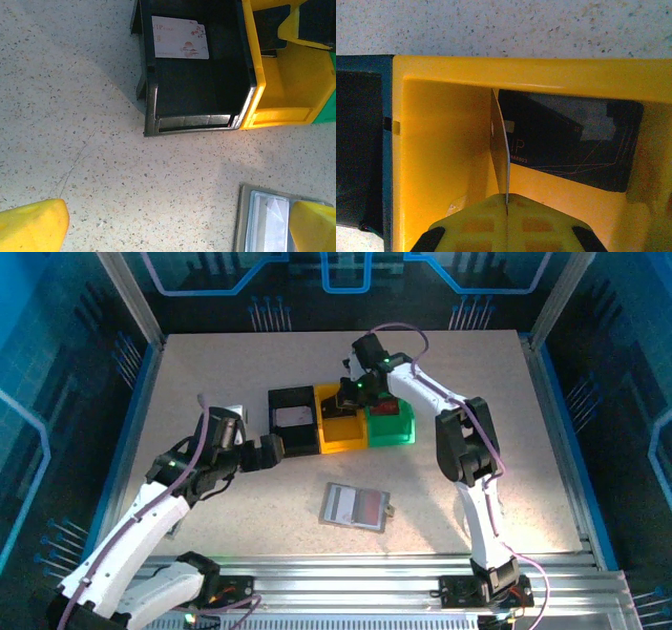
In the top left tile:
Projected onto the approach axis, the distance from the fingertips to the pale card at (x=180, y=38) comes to 26 centimetres.
